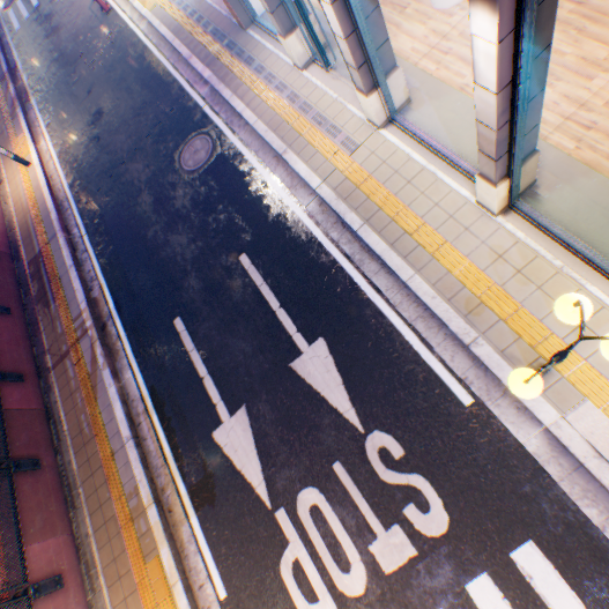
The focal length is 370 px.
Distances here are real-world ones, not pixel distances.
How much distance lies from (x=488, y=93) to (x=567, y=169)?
2787mm

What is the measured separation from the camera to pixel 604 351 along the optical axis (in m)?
3.07

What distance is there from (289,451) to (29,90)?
1909 centimetres

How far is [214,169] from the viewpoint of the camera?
9223mm

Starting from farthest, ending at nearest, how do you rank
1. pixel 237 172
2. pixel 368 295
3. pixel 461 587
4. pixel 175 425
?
pixel 237 172, pixel 175 425, pixel 368 295, pixel 461 587

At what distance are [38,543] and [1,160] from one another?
14.5m

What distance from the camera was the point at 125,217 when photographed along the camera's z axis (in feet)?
33.9

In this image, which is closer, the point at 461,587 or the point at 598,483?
the point at 598,483

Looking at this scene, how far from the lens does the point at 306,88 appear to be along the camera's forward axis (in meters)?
8.23

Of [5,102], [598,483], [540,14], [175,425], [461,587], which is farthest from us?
[5,102]

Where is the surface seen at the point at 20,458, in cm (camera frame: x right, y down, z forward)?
(-601, 324, 802)

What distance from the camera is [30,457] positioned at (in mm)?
8202

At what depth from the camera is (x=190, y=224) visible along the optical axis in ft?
29.8

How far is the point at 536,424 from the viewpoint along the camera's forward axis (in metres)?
5.02

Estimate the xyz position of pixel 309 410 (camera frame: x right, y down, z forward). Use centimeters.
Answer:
(9, 184, 652)

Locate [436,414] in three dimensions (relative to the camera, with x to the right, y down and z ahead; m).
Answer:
(1.99, 1.64, 5.61)

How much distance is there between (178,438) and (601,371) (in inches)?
283

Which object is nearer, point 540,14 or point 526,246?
point 540,14

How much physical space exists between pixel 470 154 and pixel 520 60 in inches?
120

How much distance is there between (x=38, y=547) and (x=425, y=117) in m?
10.8

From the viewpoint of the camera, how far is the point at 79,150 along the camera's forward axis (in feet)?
41.0

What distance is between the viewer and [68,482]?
830 cm

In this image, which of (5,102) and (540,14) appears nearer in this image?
(540,14)
